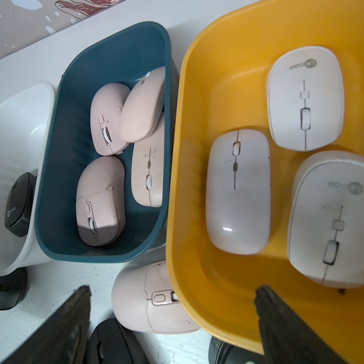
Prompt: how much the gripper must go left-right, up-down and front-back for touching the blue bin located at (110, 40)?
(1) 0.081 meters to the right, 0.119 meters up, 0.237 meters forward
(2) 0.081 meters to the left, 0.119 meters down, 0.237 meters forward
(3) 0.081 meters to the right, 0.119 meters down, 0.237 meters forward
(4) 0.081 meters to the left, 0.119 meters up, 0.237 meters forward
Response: 4

